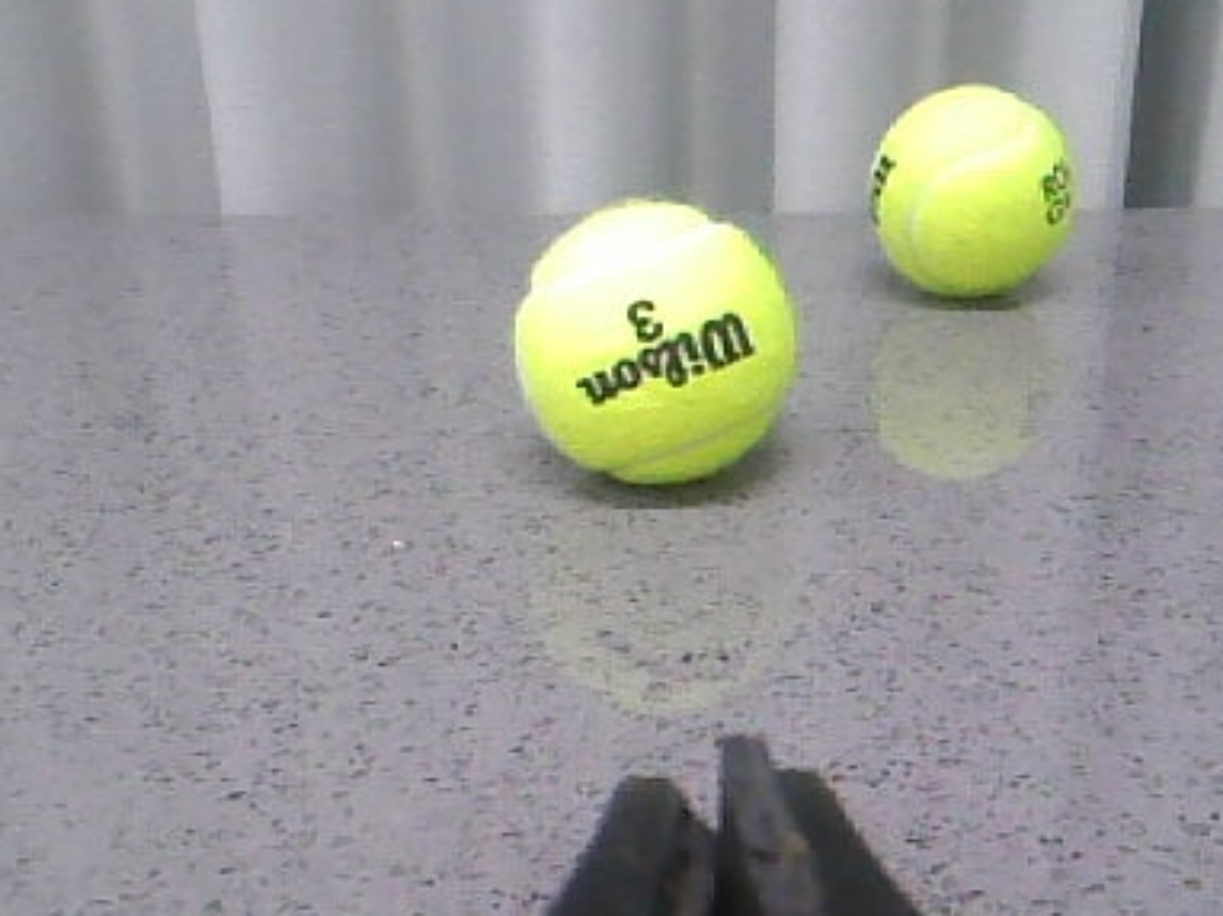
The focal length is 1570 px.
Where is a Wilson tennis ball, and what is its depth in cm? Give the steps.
Position in the image: (654, 341)
Opposite edges: (513, 344), (798, 344)
Size in pixels = 798 − 513 = 285 px
Real size ≈ 6.9 cm
Depth = focal length × real size / size in pixels = 1570 × 6.9 / 285 = 38.0 cm
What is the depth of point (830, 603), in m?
0.336
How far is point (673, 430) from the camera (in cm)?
36.7
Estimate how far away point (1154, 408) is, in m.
0.436
